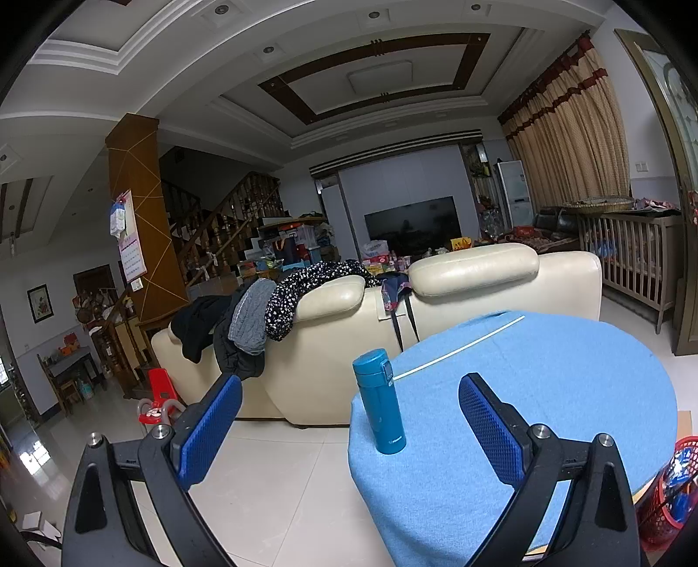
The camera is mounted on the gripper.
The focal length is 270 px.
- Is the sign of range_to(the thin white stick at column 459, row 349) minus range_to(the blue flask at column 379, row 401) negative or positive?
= positive
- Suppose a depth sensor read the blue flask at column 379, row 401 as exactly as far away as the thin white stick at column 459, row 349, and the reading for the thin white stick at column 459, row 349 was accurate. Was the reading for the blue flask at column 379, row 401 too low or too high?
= too high
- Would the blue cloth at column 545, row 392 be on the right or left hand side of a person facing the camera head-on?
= left
